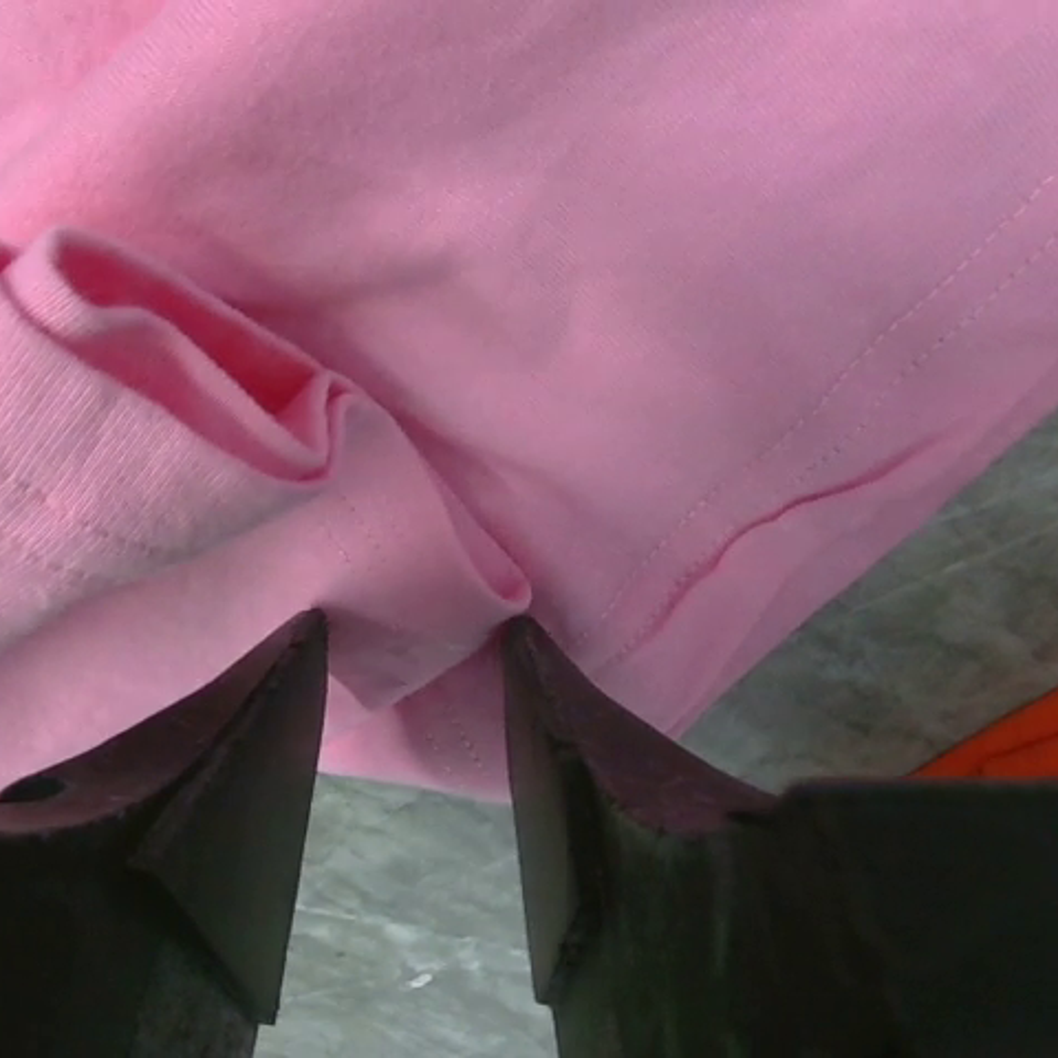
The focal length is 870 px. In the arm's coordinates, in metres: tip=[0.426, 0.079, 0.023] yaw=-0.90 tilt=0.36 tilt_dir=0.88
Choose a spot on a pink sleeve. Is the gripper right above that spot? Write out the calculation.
Pink sleeve: pixel (382, 596)
Going straight down, the gripper lands at: (412, 628)
Offset right in the picture ≈ -0.005 m
Offset up in the picture ≈ 0.007 m
Picture right, in the arm's axes = (cos(yaw), sin(yaw)) = (cos(-0.90), sin(-0.90)) = (0.622, -0.783)
Picture up, in the arm's axes = (-sin(yaw), cos(yaw)) = (0.783, 0.622)
Move = offset right × picture right + offset up × picture up = -0.005 × (0.622, -0.783) + 0.007 × (0.783, 0.622) = (0.002, 0.008) m
New position = tip + move = (0.426, 0.079) + (0.002, 0.008) = (0.428, 0.087) m
Length of the move = √(0.002² + 0.008²) = 0.008 m
Lined up (within 0.02 m)? 0.008 < 0.02, so yes
